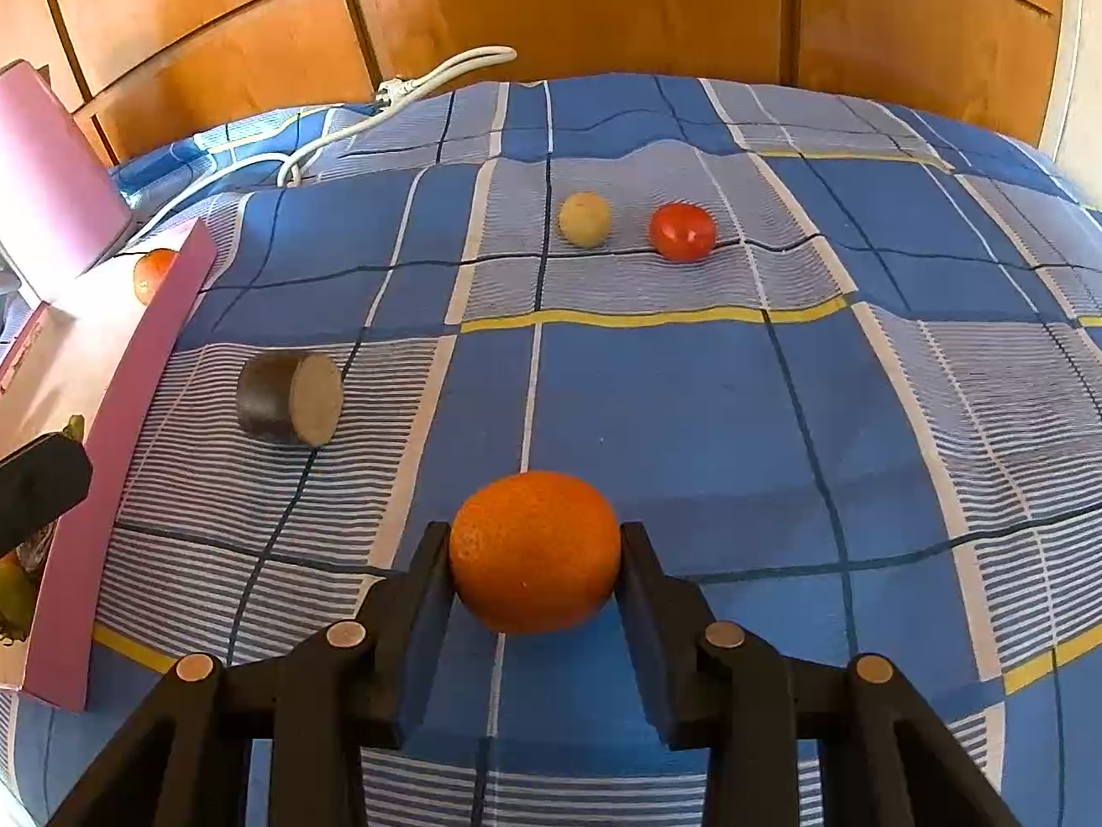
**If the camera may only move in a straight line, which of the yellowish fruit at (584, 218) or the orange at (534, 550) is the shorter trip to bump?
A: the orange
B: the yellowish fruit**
A

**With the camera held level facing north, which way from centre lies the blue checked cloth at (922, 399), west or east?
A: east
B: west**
A

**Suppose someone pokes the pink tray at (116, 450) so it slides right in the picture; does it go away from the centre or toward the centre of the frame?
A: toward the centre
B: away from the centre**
A

